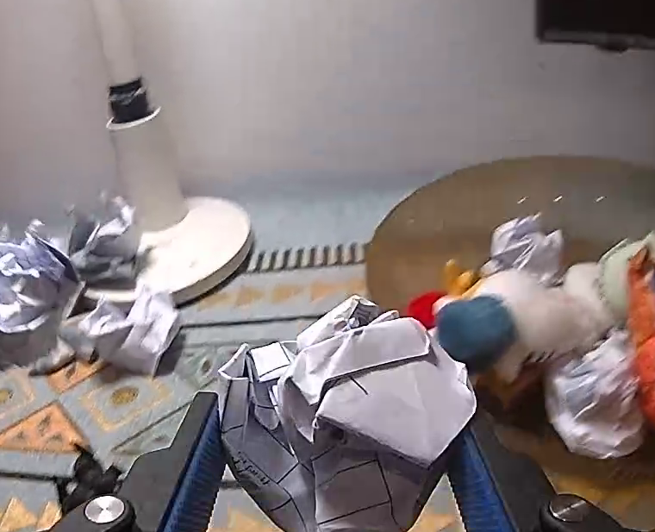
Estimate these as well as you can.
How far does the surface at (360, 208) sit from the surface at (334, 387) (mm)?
They're about 382 millimetres apart.
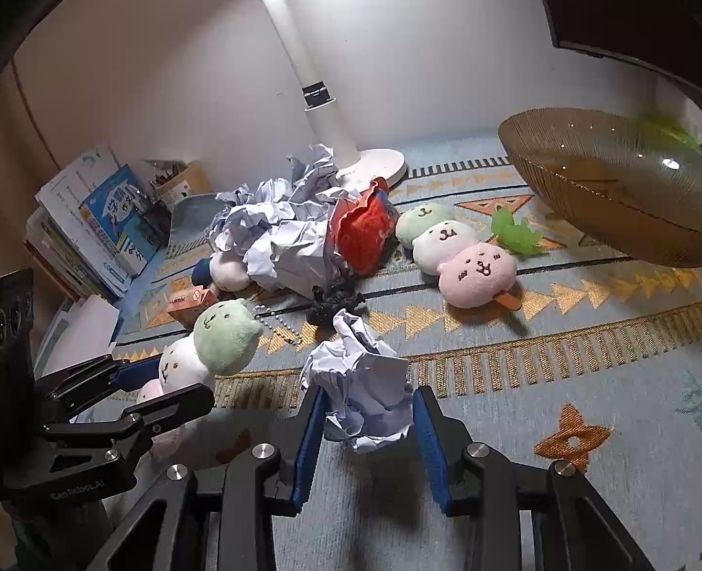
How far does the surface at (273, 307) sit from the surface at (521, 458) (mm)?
They're about 221 millimetres apart.
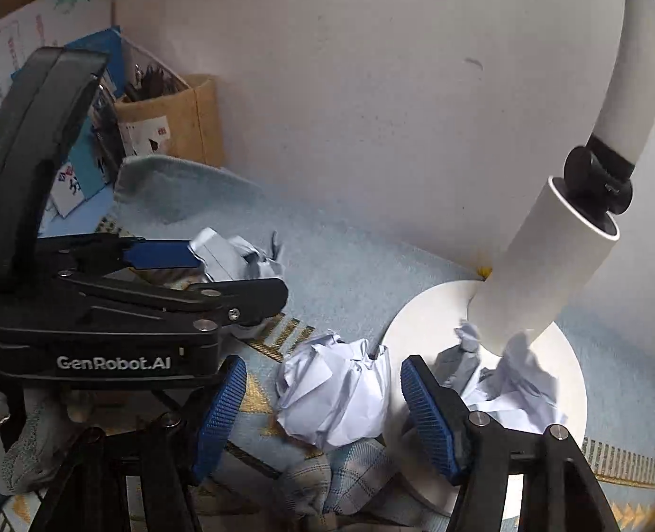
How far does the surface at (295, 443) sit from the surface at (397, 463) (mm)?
They're about 51 millimetres apart.
